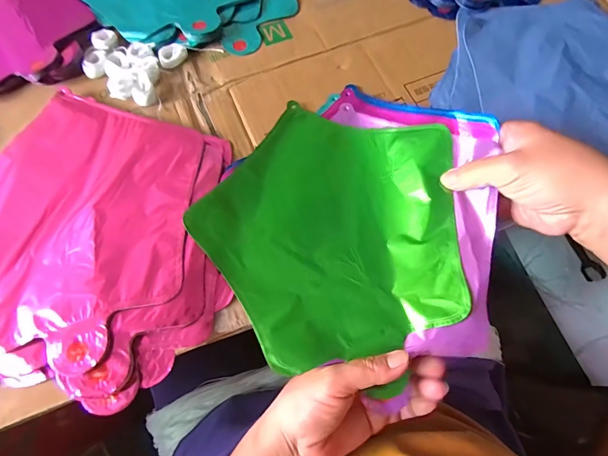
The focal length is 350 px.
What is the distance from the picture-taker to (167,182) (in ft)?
1.053

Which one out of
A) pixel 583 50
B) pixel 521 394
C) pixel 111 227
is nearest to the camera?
pixel 111 227

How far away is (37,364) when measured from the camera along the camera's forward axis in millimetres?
268

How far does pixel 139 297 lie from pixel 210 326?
61 millimetres

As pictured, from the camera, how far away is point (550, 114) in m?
0.348

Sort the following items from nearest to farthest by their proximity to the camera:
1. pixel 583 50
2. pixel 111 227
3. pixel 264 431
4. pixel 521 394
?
pixel 264 431
pixel 111 227
pixel 583 50
pixel 521 394

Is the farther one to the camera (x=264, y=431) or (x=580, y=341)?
(x=580, y=341)

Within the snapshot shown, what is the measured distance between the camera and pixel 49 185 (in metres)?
0.322

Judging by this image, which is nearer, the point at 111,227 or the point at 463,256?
the point at 463,256

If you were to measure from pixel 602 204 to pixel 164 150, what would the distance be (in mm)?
343

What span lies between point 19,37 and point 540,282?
80.6cm

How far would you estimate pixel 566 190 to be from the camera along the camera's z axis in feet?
0.735

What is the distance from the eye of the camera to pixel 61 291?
0.926 ft

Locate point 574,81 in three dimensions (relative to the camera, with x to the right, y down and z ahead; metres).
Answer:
(0.282, -0.153, 0.364)

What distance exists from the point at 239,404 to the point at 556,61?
54.0cm

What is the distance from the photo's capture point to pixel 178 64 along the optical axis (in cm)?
38.6

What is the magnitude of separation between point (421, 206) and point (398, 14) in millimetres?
263

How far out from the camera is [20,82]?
1.246 feet

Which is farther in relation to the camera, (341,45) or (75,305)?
(341,45)

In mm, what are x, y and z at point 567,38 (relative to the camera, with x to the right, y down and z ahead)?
(295, -212, 391)

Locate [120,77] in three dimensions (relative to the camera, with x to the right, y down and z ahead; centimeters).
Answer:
(-19.2, -15.9, 36.8)

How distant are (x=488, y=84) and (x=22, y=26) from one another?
20.72 inches

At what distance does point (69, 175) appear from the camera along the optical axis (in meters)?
0.326
